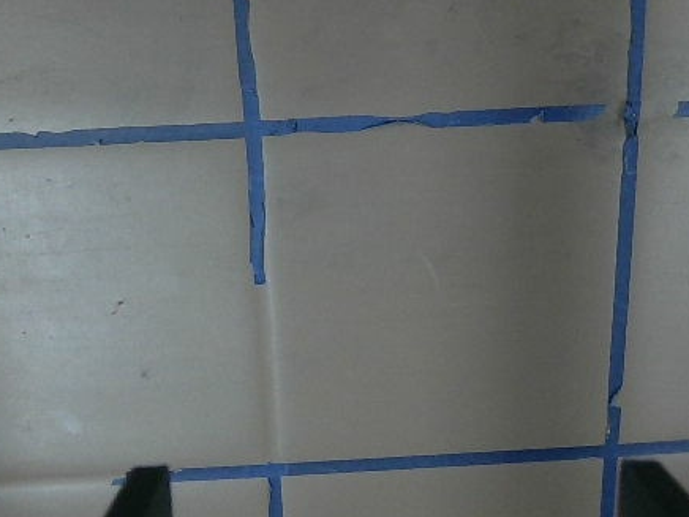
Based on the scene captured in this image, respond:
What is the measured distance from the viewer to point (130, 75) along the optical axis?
17.16 inches

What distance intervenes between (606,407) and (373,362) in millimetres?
166

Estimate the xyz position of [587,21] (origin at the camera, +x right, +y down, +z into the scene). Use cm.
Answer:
(14.8, -14.4, 43.6)

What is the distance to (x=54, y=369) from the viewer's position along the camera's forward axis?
492 mm

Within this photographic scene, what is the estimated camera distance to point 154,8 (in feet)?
1.39

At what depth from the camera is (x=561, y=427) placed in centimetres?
51.9

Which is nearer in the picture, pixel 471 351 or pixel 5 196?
pixel 5 196

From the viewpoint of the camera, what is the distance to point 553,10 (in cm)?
43.3

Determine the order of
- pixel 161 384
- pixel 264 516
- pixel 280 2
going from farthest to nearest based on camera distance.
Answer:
pixel 264 516 > pixel 161 384 > pixel 280 2

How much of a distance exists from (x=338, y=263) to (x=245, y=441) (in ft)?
0.47

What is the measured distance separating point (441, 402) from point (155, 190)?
0.24 meters

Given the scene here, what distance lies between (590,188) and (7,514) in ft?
1.50

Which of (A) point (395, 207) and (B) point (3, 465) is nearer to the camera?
(A) point (395, 207)

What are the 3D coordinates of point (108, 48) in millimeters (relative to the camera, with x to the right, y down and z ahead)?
(-142, -126, 431)

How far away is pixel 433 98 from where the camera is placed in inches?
17.59

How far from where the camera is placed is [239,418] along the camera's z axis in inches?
19.99

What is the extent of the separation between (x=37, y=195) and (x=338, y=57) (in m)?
0.21

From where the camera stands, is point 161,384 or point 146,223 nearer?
point 146,223

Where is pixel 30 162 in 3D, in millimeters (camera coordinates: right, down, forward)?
(-194, -60, 449)

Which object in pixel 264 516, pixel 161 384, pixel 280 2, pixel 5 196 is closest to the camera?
pixel 280 2

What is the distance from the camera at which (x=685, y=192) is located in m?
0.47

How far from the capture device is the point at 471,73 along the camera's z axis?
0.44 meters

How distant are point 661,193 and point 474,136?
0.422 ft
